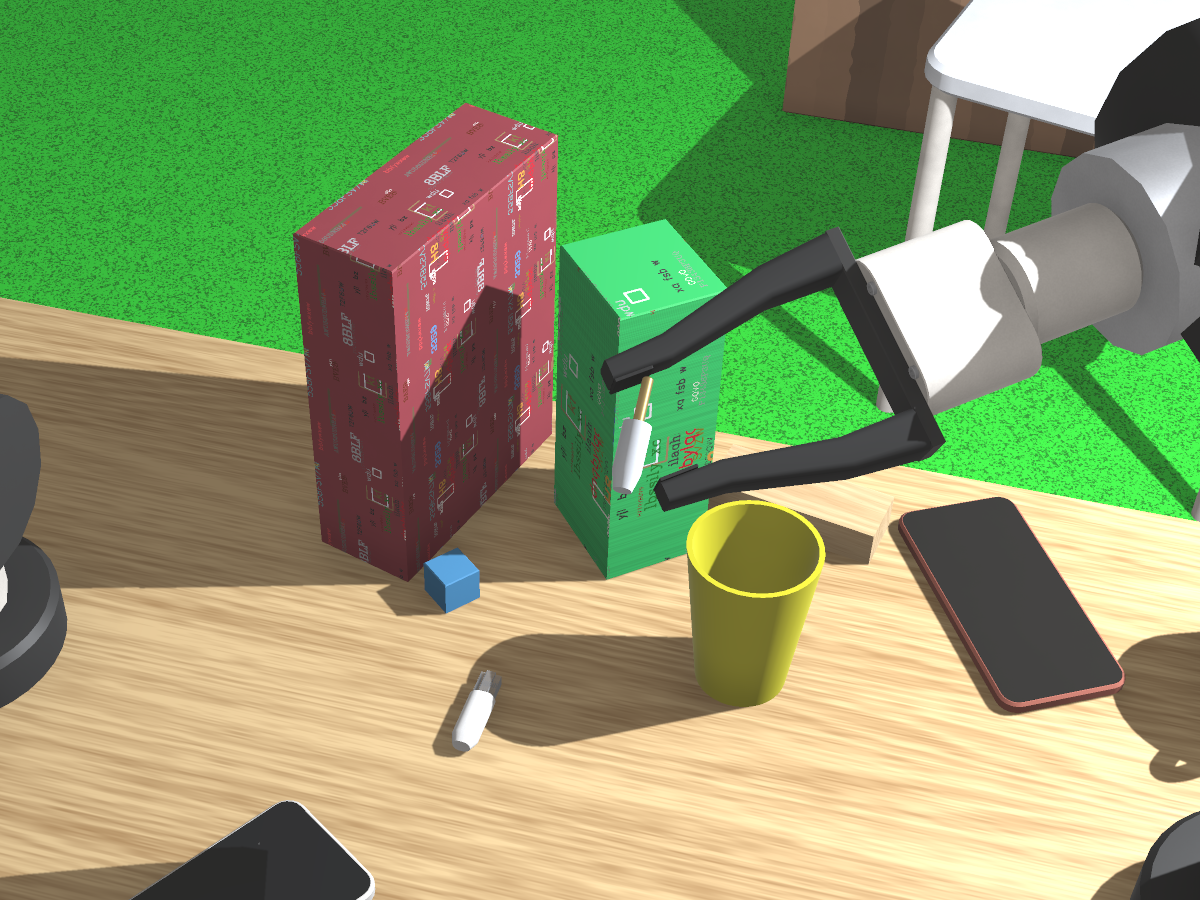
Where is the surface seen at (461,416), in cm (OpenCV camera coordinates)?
(-7.9, -1.9, 102.8)

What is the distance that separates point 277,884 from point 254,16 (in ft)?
7.086

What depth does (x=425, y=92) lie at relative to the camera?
104.52 inches

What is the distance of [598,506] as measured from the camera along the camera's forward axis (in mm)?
1032

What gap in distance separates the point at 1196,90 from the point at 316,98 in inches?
82.60

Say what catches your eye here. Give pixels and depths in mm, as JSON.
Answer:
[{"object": "plug", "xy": [476, 711], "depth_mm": 961}, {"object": "cup", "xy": [747, 624], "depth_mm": 930}]

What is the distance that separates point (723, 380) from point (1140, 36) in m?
0.614

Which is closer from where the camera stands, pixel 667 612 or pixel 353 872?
pixel 353 872

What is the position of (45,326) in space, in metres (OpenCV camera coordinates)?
(-0.375, -0.084, 1.216)

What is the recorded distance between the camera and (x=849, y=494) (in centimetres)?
108.3

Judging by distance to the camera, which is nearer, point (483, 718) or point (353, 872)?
point (353, 872)

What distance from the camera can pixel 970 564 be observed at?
3.487 feet

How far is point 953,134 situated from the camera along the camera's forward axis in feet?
8.528

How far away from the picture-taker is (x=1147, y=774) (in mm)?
960

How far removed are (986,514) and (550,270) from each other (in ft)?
0.997

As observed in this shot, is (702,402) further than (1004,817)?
Yes

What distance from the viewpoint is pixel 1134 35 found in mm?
1899

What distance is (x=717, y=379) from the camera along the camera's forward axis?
989mm
